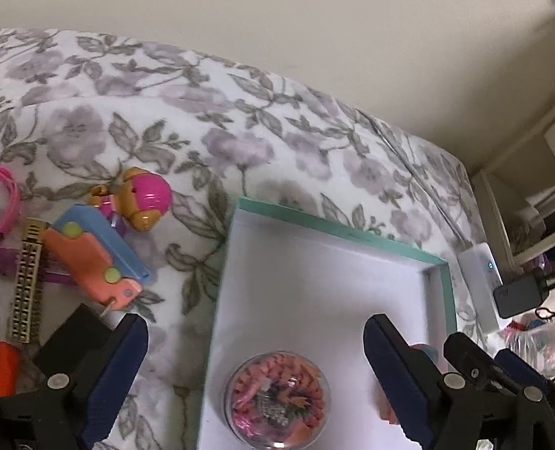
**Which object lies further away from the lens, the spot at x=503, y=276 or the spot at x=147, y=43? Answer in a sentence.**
That would be the spot at x=503, y=276.

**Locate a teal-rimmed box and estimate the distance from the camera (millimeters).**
x=449, y=291, 281 mm

